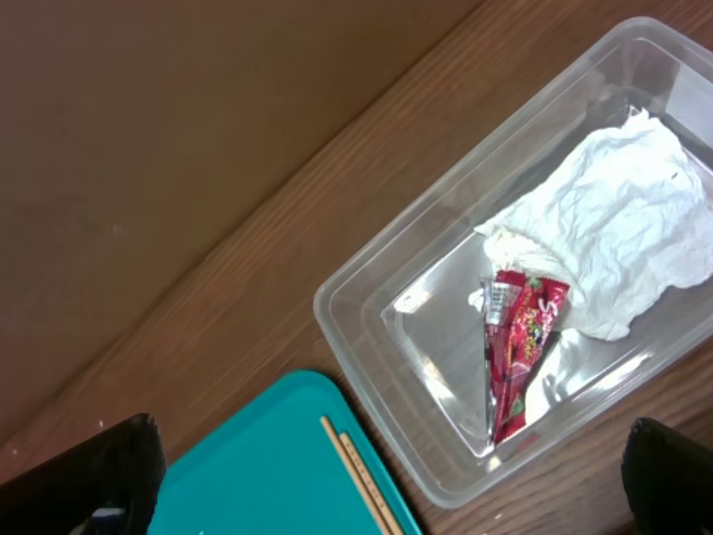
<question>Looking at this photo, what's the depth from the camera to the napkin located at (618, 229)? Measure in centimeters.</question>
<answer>about 36 centimeters</answer>
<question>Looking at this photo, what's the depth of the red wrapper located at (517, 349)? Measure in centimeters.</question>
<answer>about 35 centimeters</answer>
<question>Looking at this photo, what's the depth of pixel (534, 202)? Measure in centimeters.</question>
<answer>about 40 centimeters</answer>
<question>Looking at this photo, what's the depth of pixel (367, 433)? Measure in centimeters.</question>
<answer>about 45 centimeters</answer>
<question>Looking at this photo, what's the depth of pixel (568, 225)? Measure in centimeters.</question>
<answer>about 38 centimeters</answer>
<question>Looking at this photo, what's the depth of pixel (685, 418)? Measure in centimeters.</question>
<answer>about 34 centimeters</answer>
